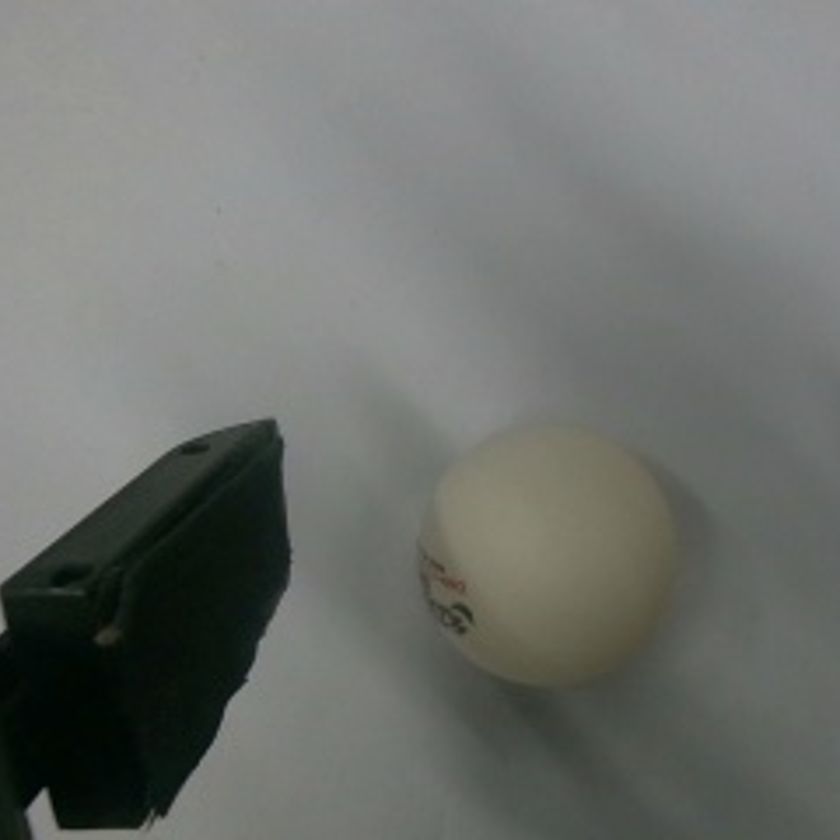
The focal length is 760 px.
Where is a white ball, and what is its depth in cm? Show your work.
Position in the image: (551, 530)
Edges: (547, 428), (547, 684)
Span in the image = 684 − 428 = 256 px
Physical span ≈ 3.7 cm
Distance = focal length × physical span ÷ span in the image = 760 × 3.7 ÷ 256 = 11.0 cm
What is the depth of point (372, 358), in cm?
14.5
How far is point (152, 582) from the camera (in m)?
0.065
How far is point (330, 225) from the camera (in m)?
0.148
